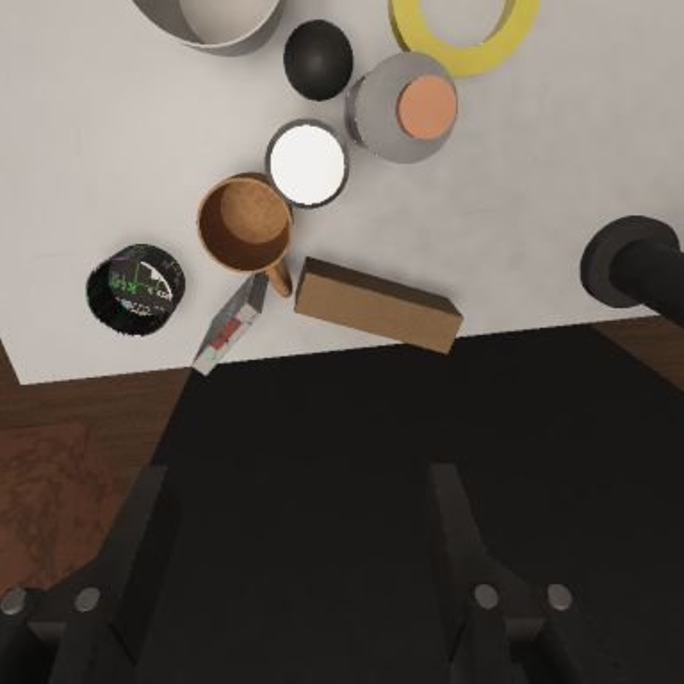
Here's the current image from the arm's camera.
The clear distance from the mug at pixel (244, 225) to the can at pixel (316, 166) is 0.005 meters.
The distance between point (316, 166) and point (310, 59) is 0.104 meters.
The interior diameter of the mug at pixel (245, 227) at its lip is 0.067 meters.
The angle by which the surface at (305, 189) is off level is 0°.
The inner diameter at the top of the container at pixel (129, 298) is 0.068 meters.
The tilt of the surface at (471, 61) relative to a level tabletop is 0°.
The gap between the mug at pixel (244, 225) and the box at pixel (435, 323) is 0.006 meters.
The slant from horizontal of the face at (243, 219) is 0°.
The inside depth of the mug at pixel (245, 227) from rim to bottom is 0.077 meters.
